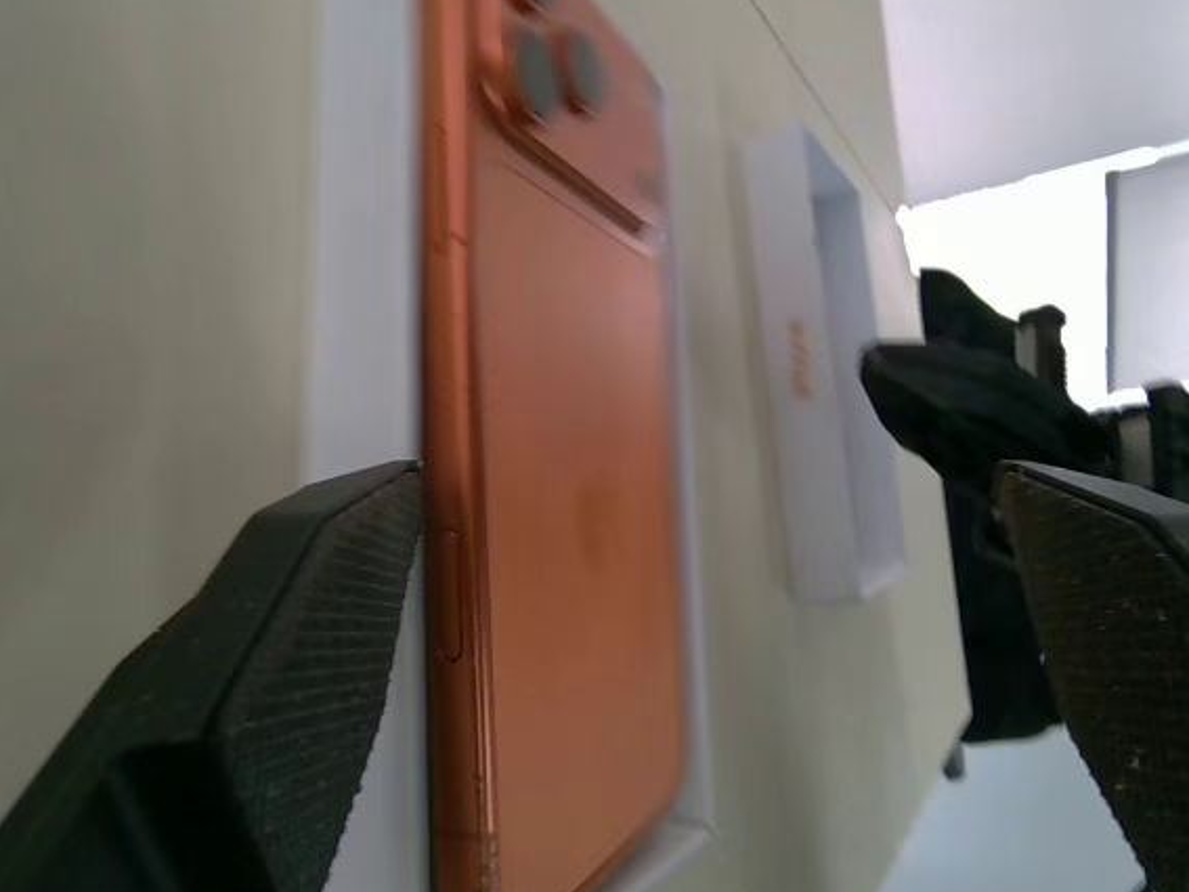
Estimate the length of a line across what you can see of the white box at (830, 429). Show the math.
True span ~ 18.4 cm
Endpoints: (793, 129), (852, 600)
Apparent span = sqrt((852 - 793)**2 + (600 - 129)**2) = 475 px
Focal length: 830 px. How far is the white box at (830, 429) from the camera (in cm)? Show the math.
Distance from the camera = focal length * true span / apparent span = 830 * 18.4 / 475 = 32.2 cm
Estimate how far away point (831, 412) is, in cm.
31.5
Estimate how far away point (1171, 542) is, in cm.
7.0
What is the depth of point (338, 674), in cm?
7.3
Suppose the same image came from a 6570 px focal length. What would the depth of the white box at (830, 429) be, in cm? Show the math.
Distance from the camera = focal length * true span / apparent span = 6570 * 18.4 / 475 = 254.5 cm
